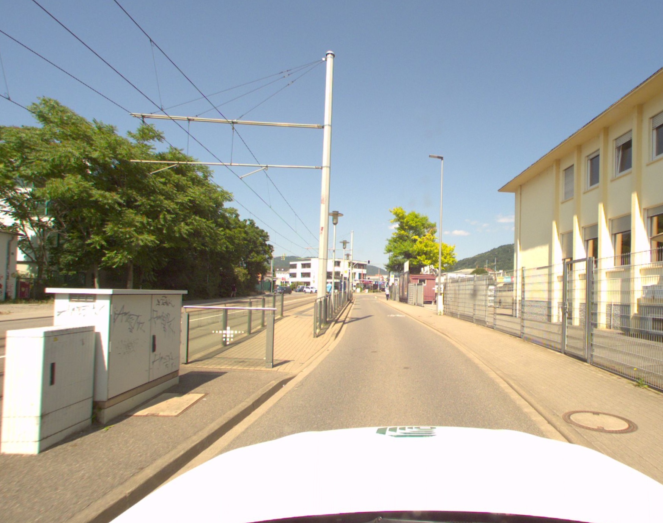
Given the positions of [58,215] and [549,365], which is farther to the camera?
[58,215]

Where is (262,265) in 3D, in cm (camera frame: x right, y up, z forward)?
(-973, -69, 5822)

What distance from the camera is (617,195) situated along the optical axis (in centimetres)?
1097

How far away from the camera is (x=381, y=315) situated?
811 inches

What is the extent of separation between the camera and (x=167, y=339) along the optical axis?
5.30 m

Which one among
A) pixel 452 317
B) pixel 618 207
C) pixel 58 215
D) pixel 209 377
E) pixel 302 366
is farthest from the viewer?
pixel 58 215

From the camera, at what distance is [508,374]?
5.81m

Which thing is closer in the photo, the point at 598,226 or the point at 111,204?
the point at 598,226

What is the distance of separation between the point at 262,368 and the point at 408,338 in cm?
548

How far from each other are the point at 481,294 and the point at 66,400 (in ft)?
45.9

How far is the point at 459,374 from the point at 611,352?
8.82ft

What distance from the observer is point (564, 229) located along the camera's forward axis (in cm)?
1412

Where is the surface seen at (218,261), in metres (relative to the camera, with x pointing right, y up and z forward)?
(-11.15, -0.12, 41.10)

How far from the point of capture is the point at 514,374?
582 centimetres

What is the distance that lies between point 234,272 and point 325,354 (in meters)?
43.5

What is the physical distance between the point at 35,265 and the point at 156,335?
3552 centimetres

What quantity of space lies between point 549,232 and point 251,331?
525 inches

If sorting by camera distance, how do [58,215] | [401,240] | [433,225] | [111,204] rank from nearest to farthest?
[111,204]
[58,215]
[401,240]
[433,225]

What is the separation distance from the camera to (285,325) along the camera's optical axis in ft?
42.4

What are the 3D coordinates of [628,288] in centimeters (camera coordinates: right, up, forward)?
(948, -81, 1018)

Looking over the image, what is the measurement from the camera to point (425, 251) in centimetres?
4938

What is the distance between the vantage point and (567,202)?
46.1 ft

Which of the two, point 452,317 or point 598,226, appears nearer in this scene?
point 598,226
